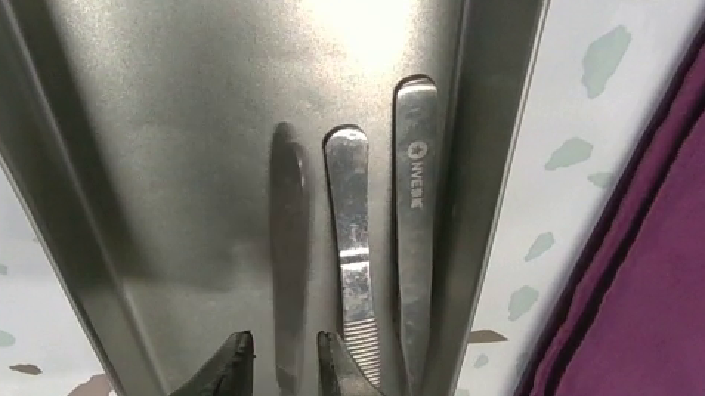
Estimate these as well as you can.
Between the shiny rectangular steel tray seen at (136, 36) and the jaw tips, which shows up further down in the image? In the image, the jaw tips appear further down.
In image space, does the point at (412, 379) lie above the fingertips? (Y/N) N.
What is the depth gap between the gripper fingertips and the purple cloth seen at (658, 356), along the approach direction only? Close to 1.3 in.
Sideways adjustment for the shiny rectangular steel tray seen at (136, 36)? Estimate: 1.0 in to the left.
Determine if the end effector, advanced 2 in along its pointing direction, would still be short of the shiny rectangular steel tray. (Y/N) N
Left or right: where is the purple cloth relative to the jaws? The purple cloth? right.
